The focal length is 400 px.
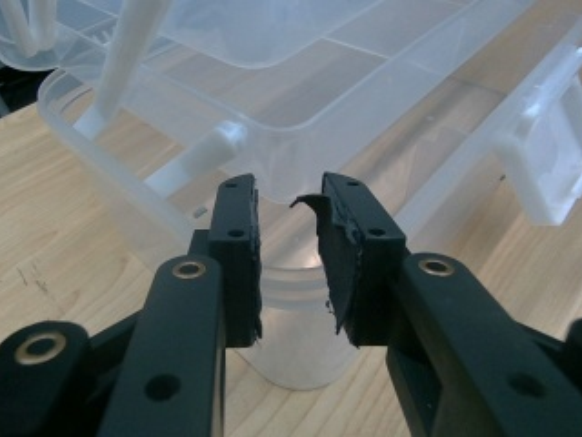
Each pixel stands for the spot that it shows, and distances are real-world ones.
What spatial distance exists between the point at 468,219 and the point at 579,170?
66 mm

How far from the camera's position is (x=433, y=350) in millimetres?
65

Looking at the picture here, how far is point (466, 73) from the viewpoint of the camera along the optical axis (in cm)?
37.4

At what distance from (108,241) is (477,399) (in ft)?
0.819

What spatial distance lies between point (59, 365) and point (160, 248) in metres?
0.160

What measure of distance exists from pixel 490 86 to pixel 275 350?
1.042ft

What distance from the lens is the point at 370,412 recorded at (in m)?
0.182

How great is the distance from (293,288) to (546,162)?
6.17 inches

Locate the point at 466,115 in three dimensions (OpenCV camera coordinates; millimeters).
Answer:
(144, -85, 335)

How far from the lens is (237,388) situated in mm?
190

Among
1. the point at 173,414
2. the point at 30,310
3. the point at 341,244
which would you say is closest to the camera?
the point at 173,414

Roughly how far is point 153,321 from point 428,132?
0.302m

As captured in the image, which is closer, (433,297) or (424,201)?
(433,297)

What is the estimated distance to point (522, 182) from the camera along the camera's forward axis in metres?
0.184

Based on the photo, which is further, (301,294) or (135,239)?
(135,239)

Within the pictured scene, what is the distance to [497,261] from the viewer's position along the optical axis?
23.7 cm

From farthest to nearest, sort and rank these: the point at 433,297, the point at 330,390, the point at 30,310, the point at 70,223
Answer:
the point at 70,223 → the point at 30,310 → the point at 330,390 → the point at 433,297

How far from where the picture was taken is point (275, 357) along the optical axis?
170 mm

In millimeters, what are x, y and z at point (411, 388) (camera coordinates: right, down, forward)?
(22, 32, 75)

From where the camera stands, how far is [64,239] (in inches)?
10.13

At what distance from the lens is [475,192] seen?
24.2cm

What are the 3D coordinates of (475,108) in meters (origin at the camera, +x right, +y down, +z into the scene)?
(0.153, -0.092, 0.341)

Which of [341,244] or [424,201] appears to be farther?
[424,201]
